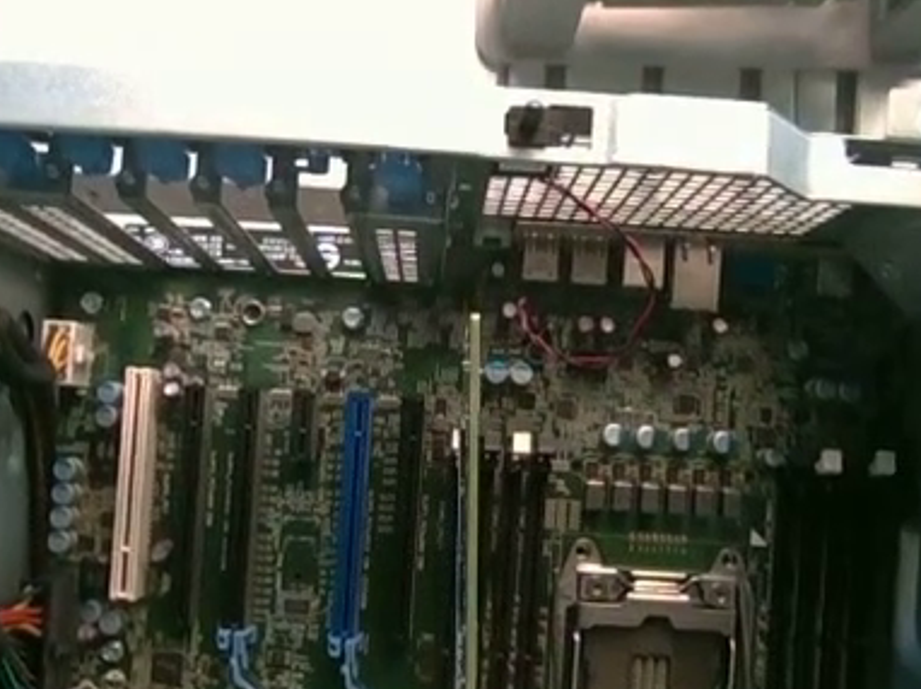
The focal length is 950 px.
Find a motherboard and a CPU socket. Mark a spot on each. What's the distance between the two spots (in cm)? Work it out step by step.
Motherboard: at (382, 536), depth ≈ 36.1 cm
CPU socket: at (649, 682), depth ≈ 35.7 cm
Offset across the image ≈ 11.5 cm
Depth offset = 36.1 - 35.7 = 0.4 cm
Total distance = √(offset across the image² + depth offset²) = √(11.5² + 0.4²) = 11.5 cm
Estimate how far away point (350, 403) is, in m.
0.356
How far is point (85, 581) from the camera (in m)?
0.358
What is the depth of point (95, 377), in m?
0.362
